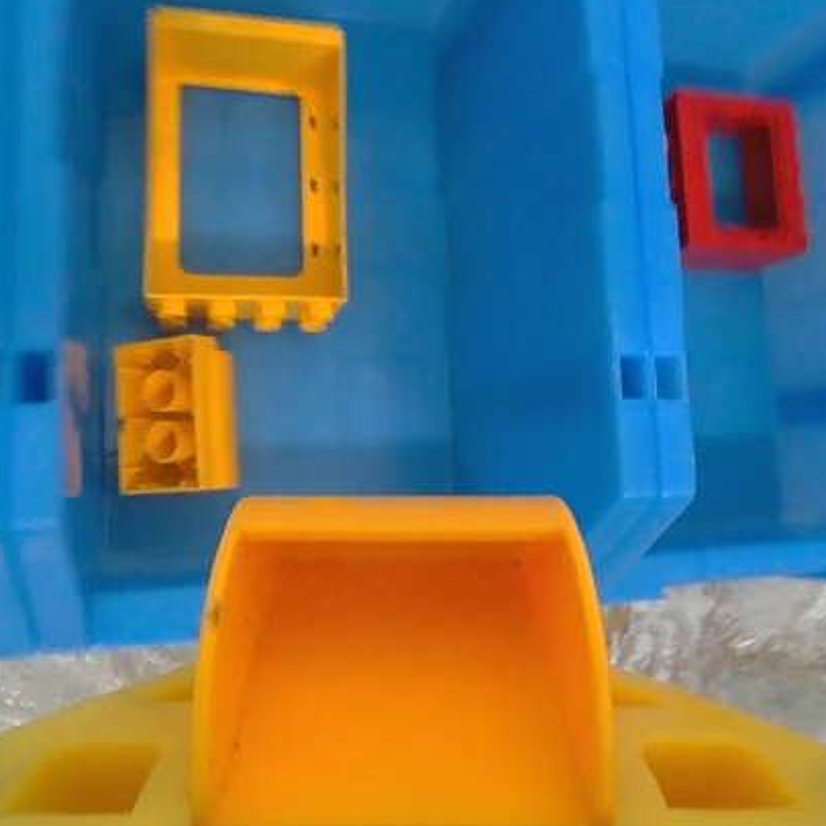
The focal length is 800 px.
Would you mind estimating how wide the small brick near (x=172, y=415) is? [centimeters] 3.5 centimeters.
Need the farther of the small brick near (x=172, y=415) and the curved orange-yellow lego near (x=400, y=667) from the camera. The small brick.
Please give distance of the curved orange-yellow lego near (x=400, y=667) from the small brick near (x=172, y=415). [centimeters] 19.2 centimeters.
